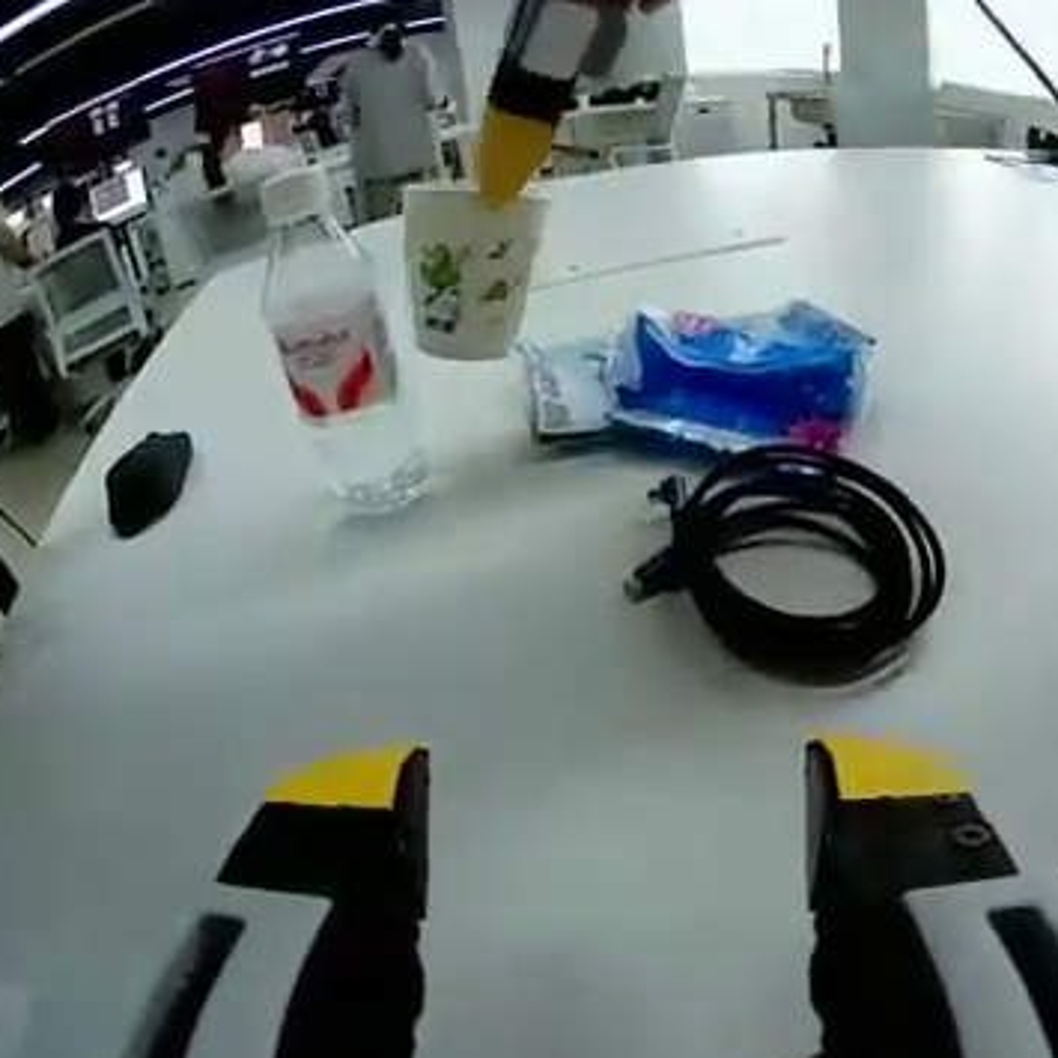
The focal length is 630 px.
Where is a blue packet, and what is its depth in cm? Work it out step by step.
Pixel: (722, 385)
Endpoints: (609, 381), (865, 374)
Span in the image = √((865 - 609)² + (381 - 374)²) = 256 px
Physical span ≈ 13.7 cm
Depth = focal length · physical span / span in the image = 630 · 13.7 / 256 = 33.7 cm
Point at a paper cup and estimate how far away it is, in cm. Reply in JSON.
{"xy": [469, 251], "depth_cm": 26.1}
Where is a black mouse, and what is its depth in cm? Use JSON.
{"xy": [144, 478], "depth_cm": 33.0}
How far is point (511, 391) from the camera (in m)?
0.406
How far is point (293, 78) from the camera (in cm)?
240.8
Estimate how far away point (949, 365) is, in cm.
38.6
